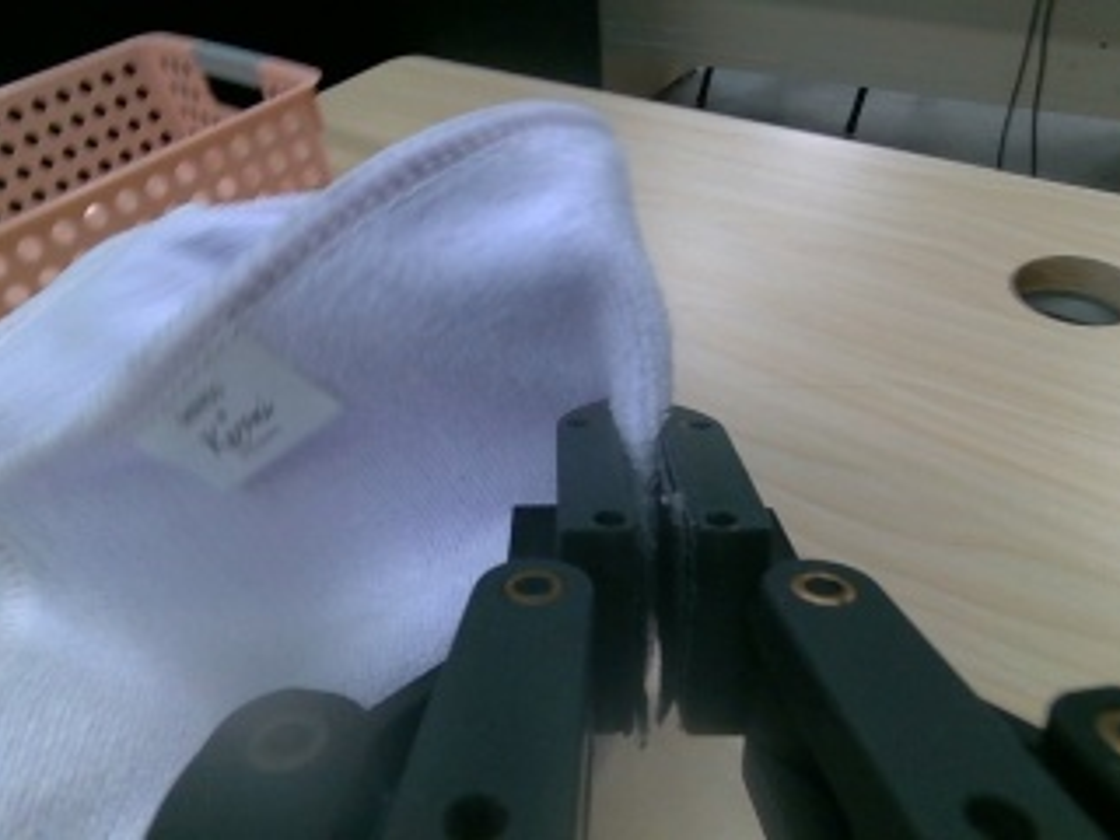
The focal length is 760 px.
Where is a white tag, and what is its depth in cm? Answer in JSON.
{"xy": [243, 414], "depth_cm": 16.3}
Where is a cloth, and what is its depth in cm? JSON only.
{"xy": [169, 502], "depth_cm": 17.3}
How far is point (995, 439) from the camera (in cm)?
26.4
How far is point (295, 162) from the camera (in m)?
0.397
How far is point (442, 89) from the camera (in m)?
0.577
